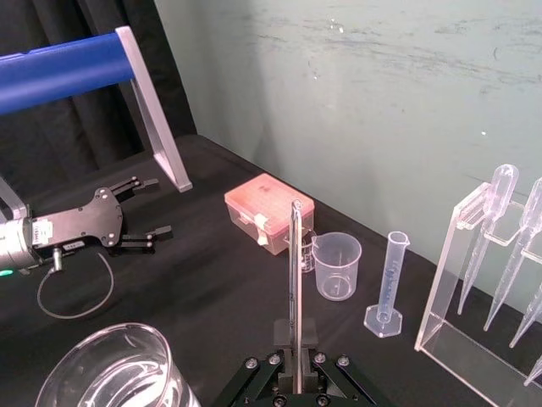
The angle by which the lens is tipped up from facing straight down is 53 deg.
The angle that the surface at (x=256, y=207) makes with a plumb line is 85 deg.
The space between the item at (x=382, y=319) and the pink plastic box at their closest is 0.137 metres.
